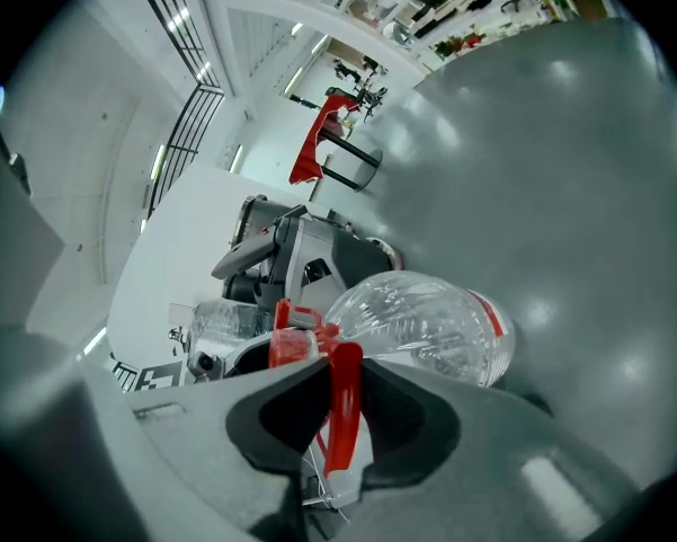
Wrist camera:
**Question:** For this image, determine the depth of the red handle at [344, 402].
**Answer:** Roughly 89 mm.

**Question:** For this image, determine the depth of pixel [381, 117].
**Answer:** Roughly 1832 mm.

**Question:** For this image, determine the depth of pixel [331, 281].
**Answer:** Roughly 740 mm.

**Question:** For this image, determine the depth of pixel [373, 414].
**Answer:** Roughly 83 mm.

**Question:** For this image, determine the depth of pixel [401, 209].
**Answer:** Roughly 1056 mm.

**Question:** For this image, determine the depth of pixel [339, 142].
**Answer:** Roughly 1362 mm.

